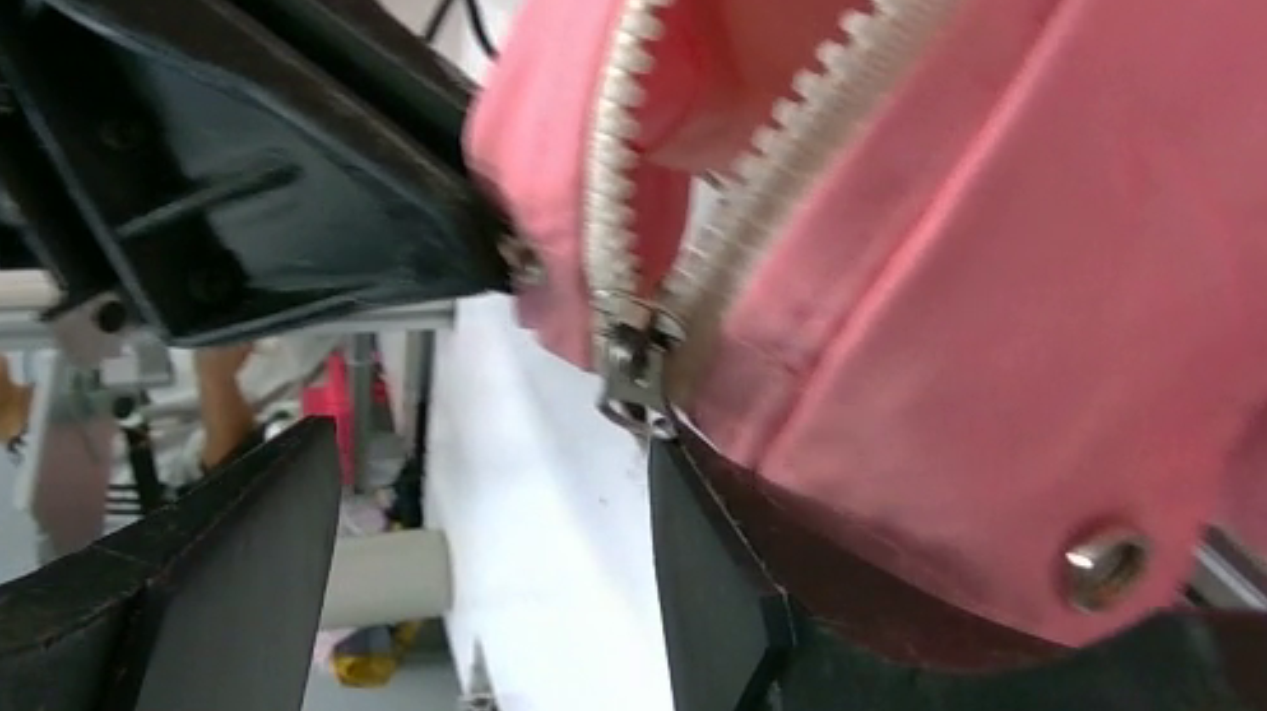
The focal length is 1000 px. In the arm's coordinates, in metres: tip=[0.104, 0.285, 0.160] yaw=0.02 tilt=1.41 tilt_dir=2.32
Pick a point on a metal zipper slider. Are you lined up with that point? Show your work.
Metal zipper slider: at (633, 373)
Spot straight below the gripper: (1249, 412)
Error right in the image ~ 0.027 m (as if seen from straight overhead; perspective puts the point's pixel left of the landing spot)
Error up in the image ~ 0.012 m
Image right, in the arm's axes = (cos(yaw), sin(yaw)) = (cos(0.02), sin(0.02)) = (1.000, 0.020)
Image up, in the arm's axes = (-sin(yaw), cos(yaw)) = (-0.020, 1.000)
Move = error right * image right + error up * image up = 0.027 * (1.000, 0.020) + 0.012 * (-0.020, 1.000) = (0.027, 0.013) m
New position = tip + move = (0.104, 0.285) + (0.027, 0.013) = (0.131, 0.298) m
Length of the move = sqrt(0.027**2 + 0.013**2) = 0.030 m
Lined up (within 0.02 m)? 0.030 >= 0.02, so no
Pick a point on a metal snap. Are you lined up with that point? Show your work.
Metal snap: at (1094, 564)
Spot straight below the gripper: (1249, 412)
Error right in the image ~ 0.051 m (as if seen from straight overhead; perspective puts the point's pixel left of the landing spot)
Error up in the image ~ -0.008 m
Image right, in the arm's axes = (cos(yaw), sin(yaw)) = (cos(0.02), sin(0.02)) = (1.000, 0.020)
Image up, in the arm's axes = (-sin(yaw), cos(yaw)) = (-0.020, 1.000)
Move = error right * image right + error up * image up = 0.051 * (1.000, 0.020) + (-0.008) * (-0.020, 1.000) = (0.051, -0.007) m
New position = tip + move = (0.104, 0.285) + (0.051, -0.007) = (0.155, 0.278) m
Length of the move = sqrt(0.051**2 + (-0.007)**2) = 0.051 m
Lined up (within 0.02 m)? 0.051 >= 0.02, so no
